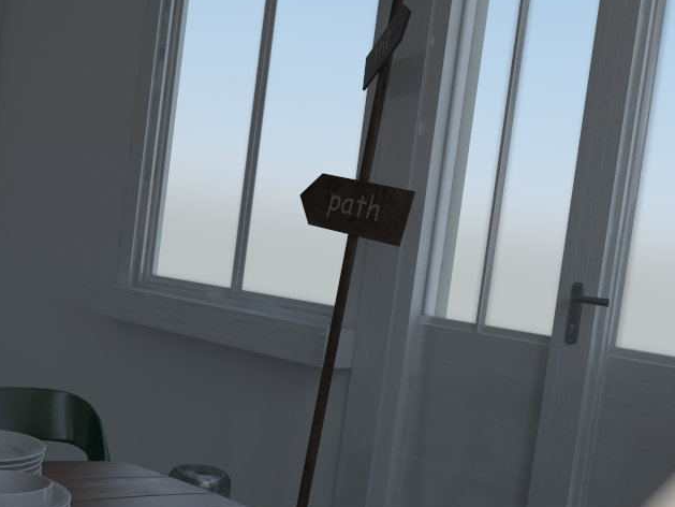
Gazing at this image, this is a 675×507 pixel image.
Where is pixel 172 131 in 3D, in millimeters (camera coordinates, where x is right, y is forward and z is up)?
(-731, 4216, 537)

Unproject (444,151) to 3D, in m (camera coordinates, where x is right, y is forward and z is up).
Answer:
(0.35, 3.18, 0.33)

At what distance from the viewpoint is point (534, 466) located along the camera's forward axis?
275cm

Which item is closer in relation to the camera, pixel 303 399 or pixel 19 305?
pixel 303 399

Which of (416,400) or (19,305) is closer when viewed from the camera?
(416,400)

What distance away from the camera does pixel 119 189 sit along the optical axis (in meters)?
4.35

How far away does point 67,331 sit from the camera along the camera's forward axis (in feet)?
15.0

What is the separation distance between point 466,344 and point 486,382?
143 mm

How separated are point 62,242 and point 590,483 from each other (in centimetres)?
293

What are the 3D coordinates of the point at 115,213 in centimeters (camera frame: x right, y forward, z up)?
(-102, 436, 19)

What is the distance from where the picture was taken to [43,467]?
2018 millimetres

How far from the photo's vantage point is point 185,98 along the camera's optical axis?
4171 mm

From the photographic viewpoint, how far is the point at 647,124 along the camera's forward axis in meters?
2.72

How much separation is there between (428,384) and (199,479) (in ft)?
2.64

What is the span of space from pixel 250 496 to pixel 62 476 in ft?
5.53

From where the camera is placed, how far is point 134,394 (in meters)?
4.14

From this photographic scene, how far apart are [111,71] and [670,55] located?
105 inches

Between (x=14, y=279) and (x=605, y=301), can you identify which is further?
(x=14, y=279)

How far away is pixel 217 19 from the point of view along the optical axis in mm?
4067

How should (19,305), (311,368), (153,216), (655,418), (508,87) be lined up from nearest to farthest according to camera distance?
(655,418) → (508,87) → (311,368) → (153,216) → (19,305)

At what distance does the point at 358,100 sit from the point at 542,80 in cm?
74

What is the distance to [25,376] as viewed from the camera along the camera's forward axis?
4.79 meters

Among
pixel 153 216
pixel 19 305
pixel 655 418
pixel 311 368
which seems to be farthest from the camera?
pixel 19 305
